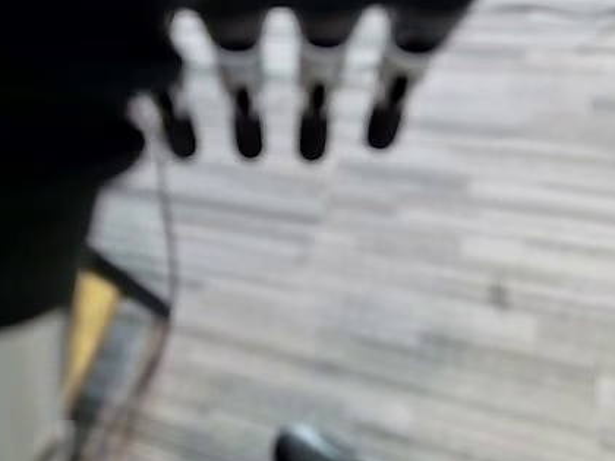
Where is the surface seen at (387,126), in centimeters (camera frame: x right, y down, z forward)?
(2.6, -3.4, 15.4)

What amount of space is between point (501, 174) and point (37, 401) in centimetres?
76.7

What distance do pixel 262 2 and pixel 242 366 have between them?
0.635m

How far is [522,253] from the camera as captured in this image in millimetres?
688

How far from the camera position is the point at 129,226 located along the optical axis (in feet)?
2.674

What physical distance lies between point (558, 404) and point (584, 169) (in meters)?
0.366

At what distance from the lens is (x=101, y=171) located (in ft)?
0.222

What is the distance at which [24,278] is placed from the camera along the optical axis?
72 millimetres

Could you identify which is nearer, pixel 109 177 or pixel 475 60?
pixel 109 177

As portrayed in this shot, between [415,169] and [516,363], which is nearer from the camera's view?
[516,363]

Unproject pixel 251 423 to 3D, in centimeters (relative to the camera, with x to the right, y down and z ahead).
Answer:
(-7.7, 26.4, 63.1)

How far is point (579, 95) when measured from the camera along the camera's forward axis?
2.646 ft

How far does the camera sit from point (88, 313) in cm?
62.1

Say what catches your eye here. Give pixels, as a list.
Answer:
- grey striped floor [579, 239]

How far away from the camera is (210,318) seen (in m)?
0.711

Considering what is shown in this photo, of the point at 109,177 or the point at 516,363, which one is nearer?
the point at 109,177

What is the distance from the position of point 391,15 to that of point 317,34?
0.93 inches

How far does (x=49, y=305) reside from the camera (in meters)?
0.079
